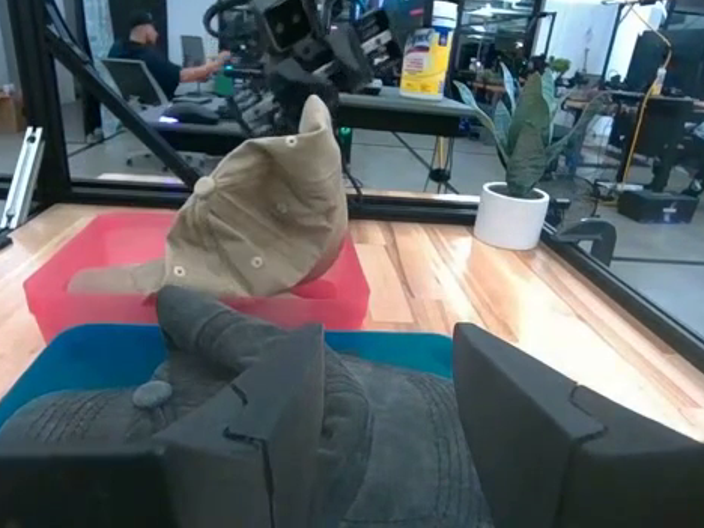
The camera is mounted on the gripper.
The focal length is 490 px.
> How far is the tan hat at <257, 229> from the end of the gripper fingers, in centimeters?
Around 26.0 cm, I'd say.
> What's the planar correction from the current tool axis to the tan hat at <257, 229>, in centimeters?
It's 7.6 cm left and 4.8 cm down in the gripper's frame.
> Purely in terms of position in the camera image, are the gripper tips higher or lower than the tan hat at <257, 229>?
The gripper tips are lower in the camera image.
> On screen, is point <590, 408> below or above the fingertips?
In the photo, point <590, 408> is below the fingertips.
